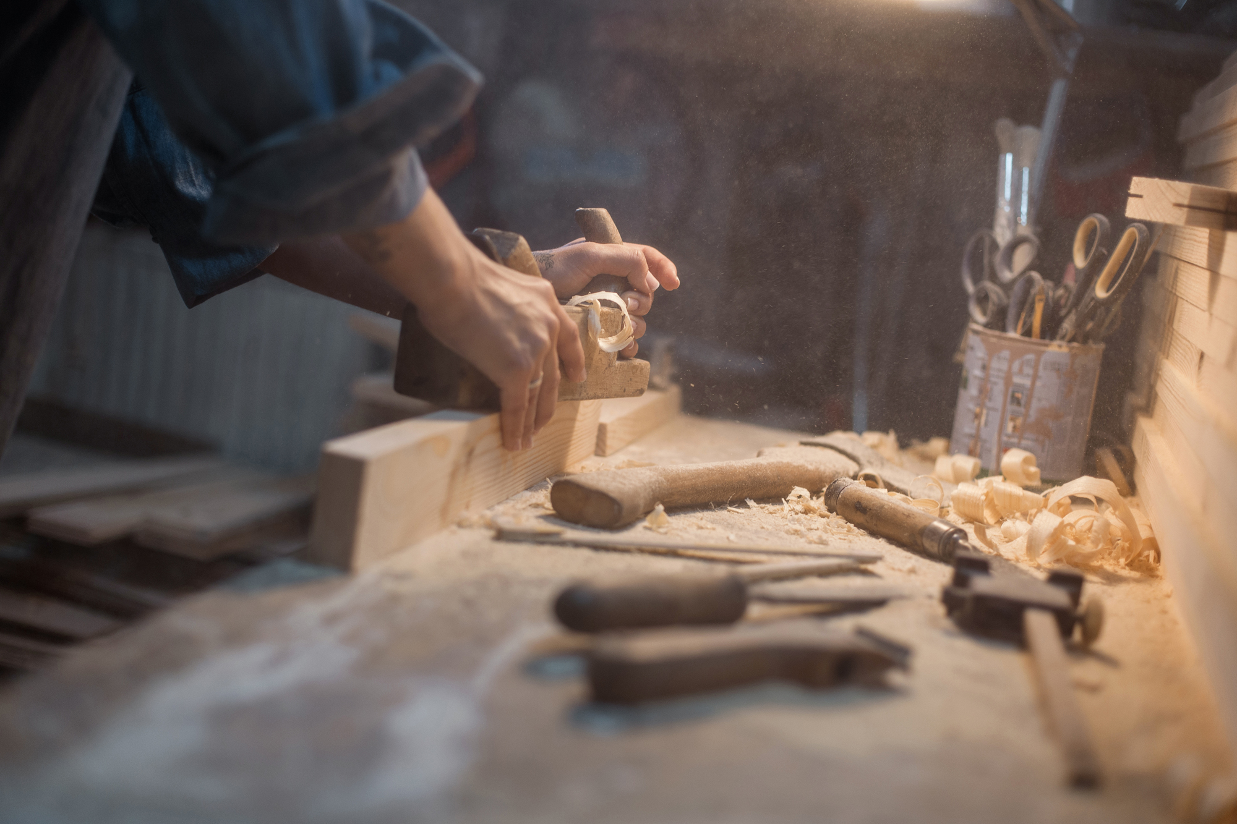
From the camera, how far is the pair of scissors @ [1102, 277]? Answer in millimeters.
1034
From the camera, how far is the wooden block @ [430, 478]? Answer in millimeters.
751
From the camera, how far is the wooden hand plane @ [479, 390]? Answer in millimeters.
833
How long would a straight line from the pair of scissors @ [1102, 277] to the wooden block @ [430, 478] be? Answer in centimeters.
65.4
